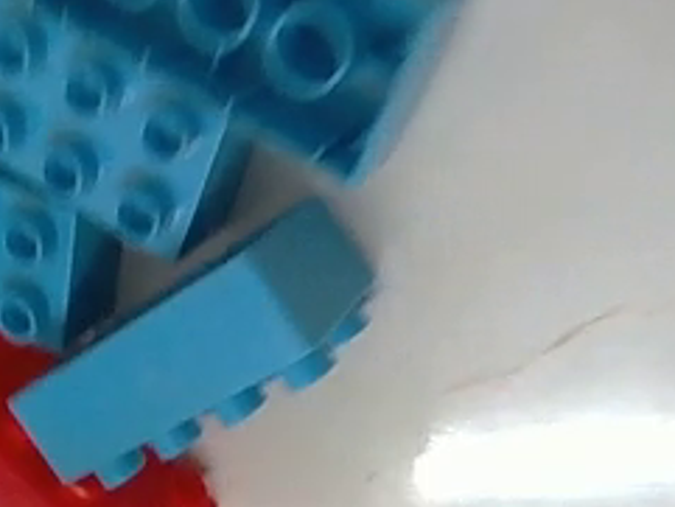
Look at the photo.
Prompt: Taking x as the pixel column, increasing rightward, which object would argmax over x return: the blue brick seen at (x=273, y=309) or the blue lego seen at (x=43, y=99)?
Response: the blue brick

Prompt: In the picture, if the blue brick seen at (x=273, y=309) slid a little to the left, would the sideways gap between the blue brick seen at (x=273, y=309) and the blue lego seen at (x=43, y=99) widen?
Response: no

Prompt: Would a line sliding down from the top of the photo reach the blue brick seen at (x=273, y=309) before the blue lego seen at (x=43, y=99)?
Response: no

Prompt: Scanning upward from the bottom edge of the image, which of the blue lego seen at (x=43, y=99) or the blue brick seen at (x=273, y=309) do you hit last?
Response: the blue lego

